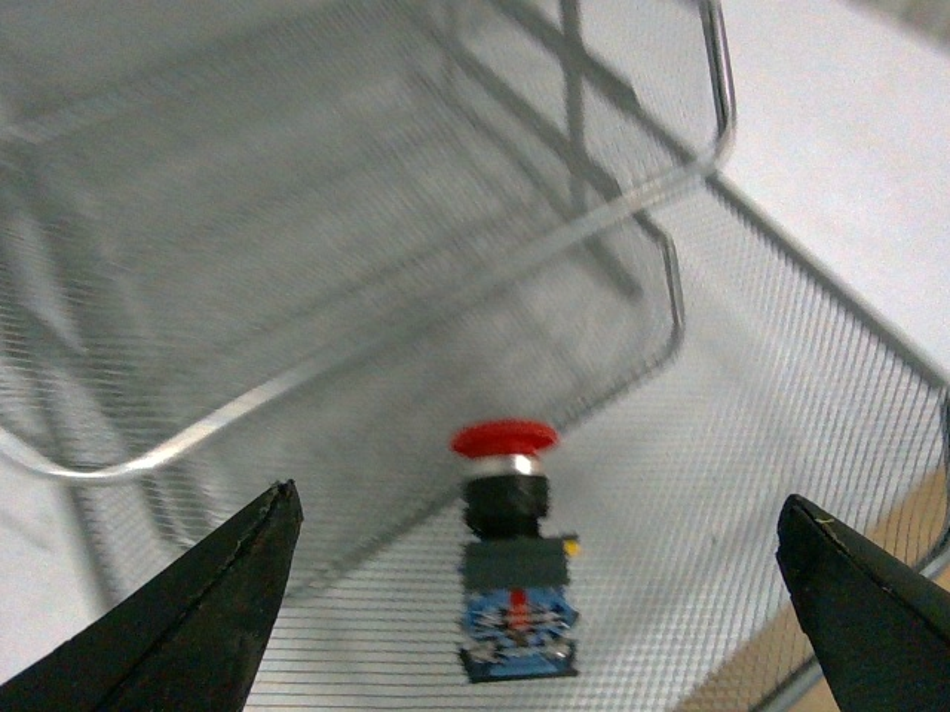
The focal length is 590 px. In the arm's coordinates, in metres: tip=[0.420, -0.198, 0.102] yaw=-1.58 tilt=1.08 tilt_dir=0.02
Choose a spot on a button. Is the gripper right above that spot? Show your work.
Button: at (512, 570)
Where the gripper would land: (514, 589)
Error right in the image: about 0.000 m
Error up in the image: about 0.005 m
Image right, in the arm's axes = (cos(yaw), sin(yaw)) = (cos(-1.58), sin(-1.58)) = (-0.009, -1.000)
Image up, in the arm's axes = (-sin(yaw), cos(yaw)) = (1.000, -0.009)
Move = error right * image right + error up * image up = 0.000 * (-0.009, -1.000) + 0.005 * (1.000, -0.009) = (0.005, 0.000) m
Goal = tip + move = (0.420, -0.198) + (0.005, 0.000) = (0.425, -0.198) m
Length of the move = sqrt(0.005^2 + 0.000^2) = 0.005 m
Lined up (within 0.02 m)? 0.005 < 0.02, so yes
